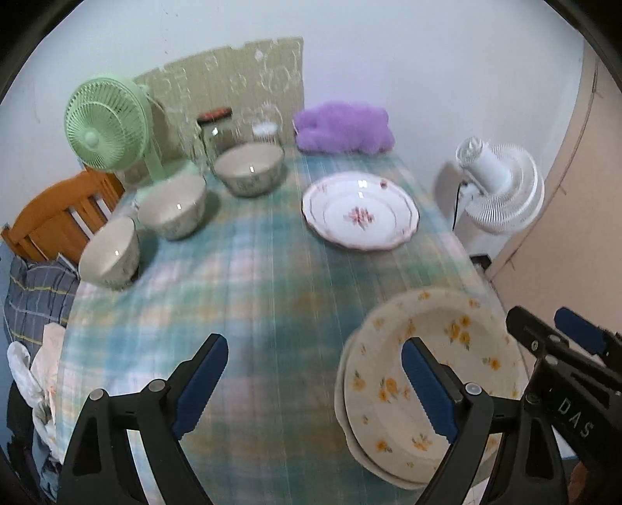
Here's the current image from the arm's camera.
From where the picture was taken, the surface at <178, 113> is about 407 mm away.
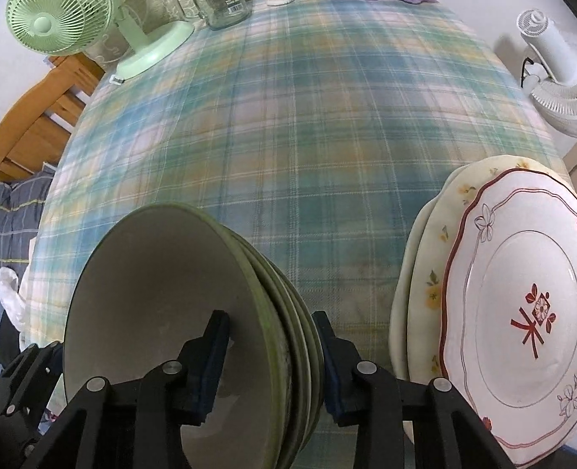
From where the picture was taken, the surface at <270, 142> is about 207 mm away.
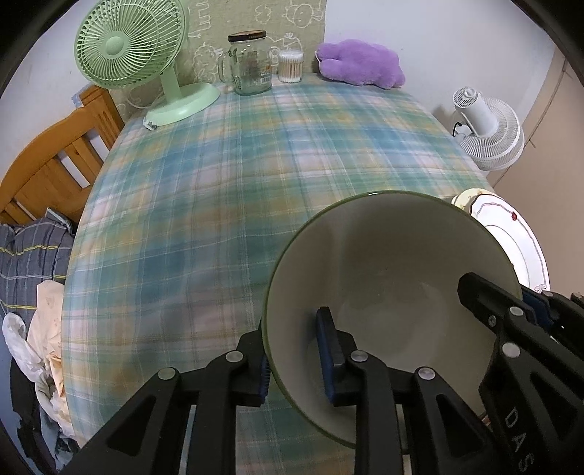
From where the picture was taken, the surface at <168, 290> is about 191 mm away.
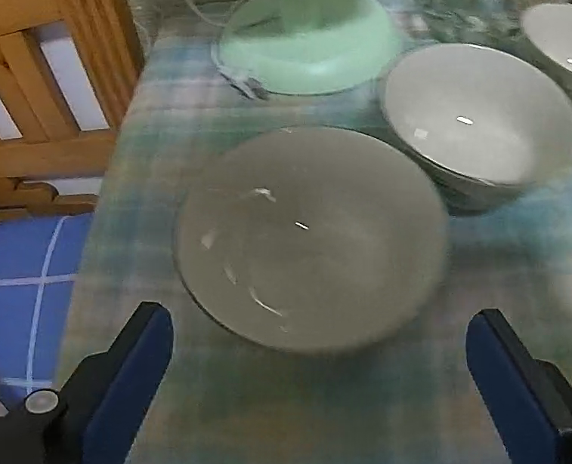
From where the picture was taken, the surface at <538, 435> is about 72 mm away.
